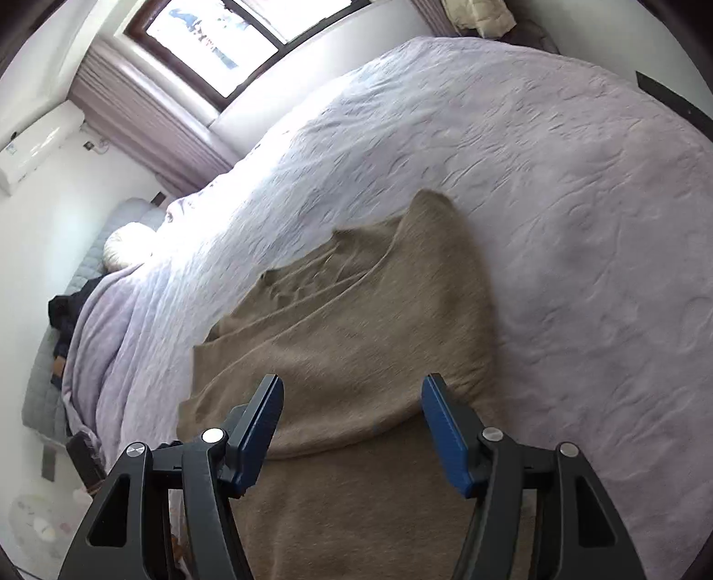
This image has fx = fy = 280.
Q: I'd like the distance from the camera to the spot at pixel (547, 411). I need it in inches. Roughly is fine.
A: Its depth is about 4 in.
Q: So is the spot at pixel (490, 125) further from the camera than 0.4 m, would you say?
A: No
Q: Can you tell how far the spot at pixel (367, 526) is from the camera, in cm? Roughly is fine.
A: Around 12 cm.
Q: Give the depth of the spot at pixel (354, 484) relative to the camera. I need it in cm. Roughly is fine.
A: I'd estimate 15 cm.
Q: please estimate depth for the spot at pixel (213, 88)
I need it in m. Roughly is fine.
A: I'd say 1.52 m.
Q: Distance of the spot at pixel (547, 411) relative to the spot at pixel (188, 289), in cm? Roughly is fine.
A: That's roughly 77 cm.
